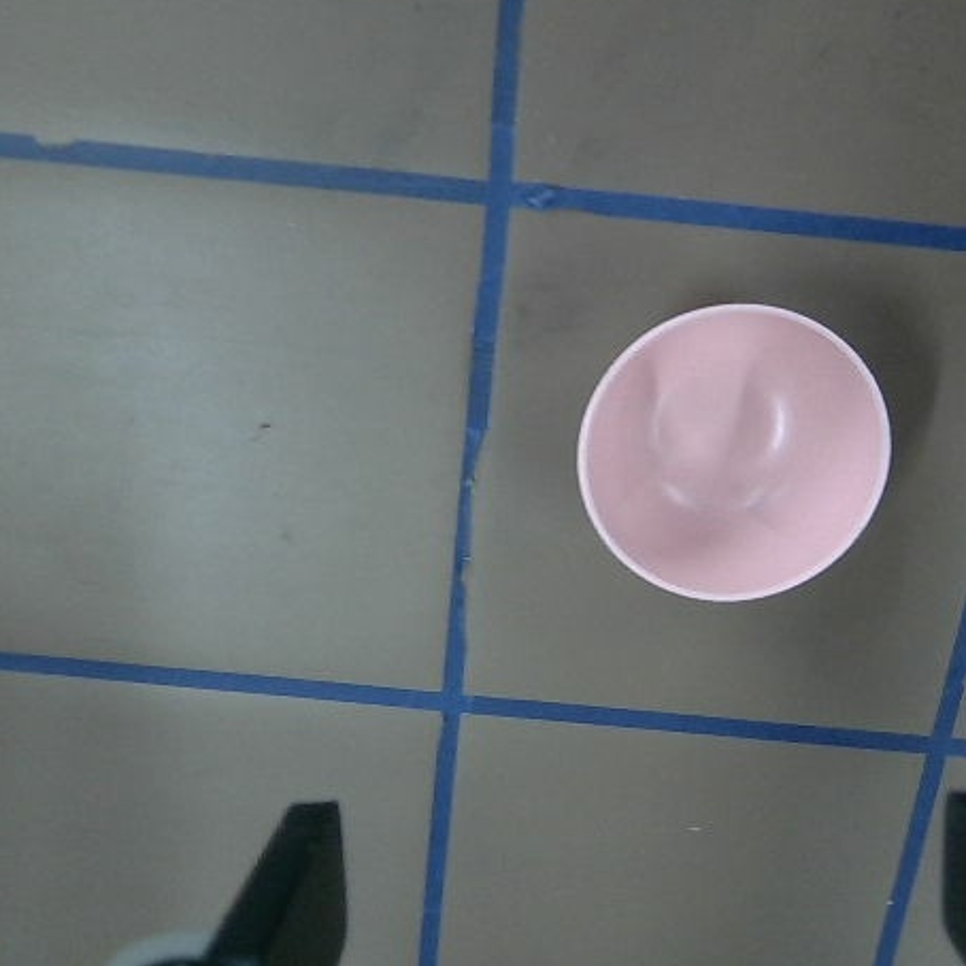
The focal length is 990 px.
Q1. From the fingertips, how far forward (along the gripper axis) is the bowl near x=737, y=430?
A1. Around 275 mm to go.

Q2. In camera terms, does the TCP go up or down to point at the bowl?
A2. The answer is up.

Q3. can u tell if the bowl is left or right of gripper
A3. From what I can see, right.

